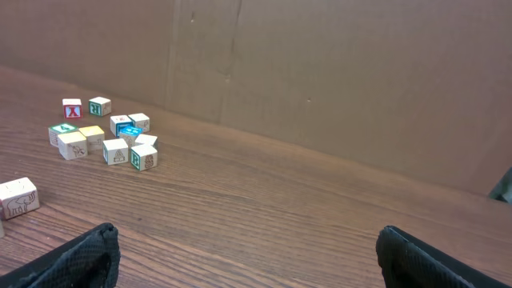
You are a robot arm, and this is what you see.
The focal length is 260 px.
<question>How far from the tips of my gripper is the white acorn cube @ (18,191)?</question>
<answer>12.6 inches.</answer>
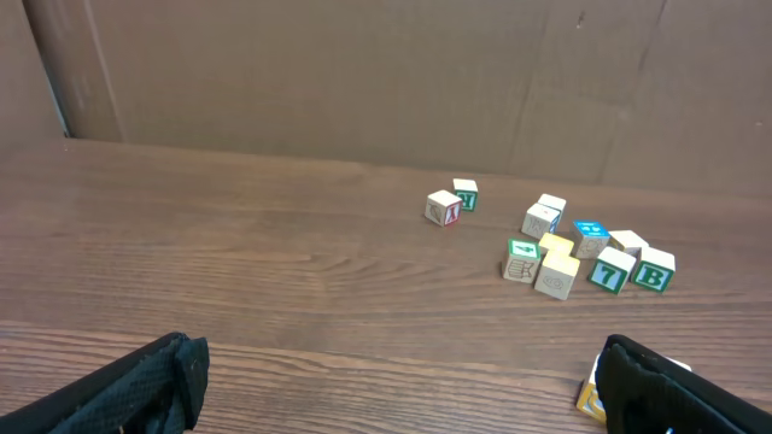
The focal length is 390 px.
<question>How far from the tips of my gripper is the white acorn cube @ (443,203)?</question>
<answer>14.7 inches.</answer>
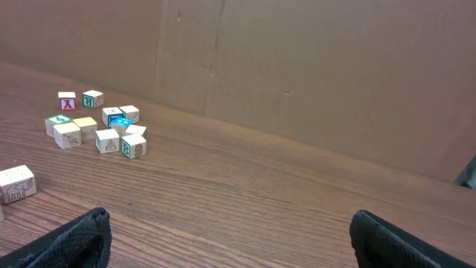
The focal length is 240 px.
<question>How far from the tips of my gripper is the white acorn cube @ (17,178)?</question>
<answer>12.6 inches.</answer>
